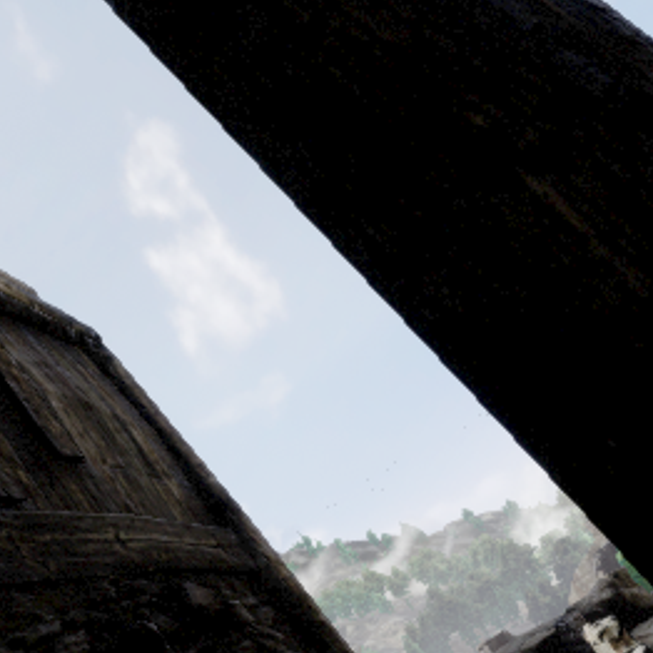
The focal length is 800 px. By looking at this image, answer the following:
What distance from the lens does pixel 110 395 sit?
20.5ft

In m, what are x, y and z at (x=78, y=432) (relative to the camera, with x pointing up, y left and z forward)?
(-0.71, 1.63, 5.09)

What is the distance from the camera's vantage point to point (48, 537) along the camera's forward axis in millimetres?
3728

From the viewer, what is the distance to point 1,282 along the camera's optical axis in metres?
5.89

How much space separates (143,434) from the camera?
6.11 meters

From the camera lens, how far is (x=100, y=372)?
6.61 metres

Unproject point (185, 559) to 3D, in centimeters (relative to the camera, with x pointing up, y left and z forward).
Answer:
(-150, 90, 487)

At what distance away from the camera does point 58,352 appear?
6.10 m

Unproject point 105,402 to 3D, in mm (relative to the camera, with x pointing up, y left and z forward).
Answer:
(-602, 1684, 5954)

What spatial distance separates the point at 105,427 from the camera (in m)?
5.52

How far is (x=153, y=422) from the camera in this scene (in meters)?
6.51

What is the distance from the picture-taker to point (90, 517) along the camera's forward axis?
4.25 m
